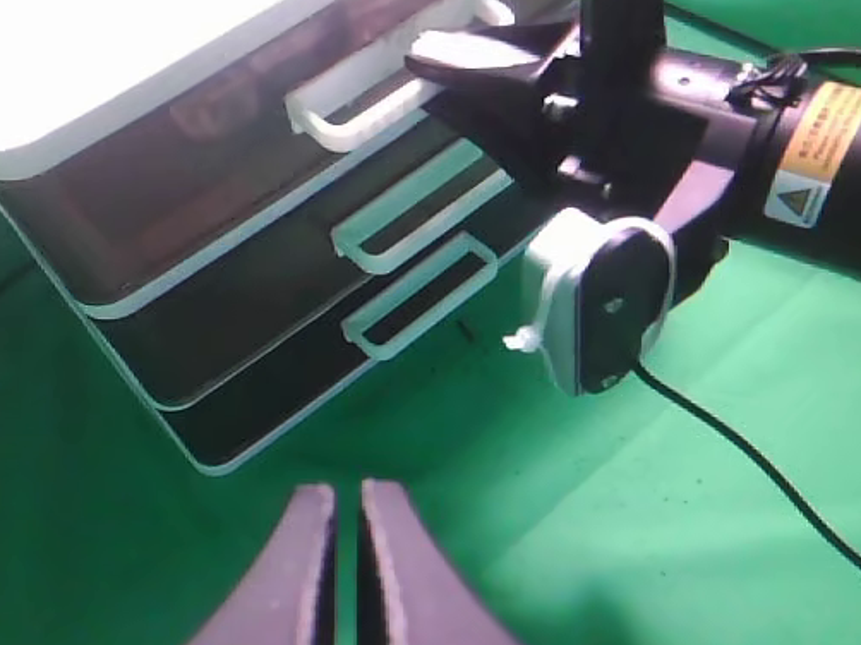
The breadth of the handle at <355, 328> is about 3 centimetres.
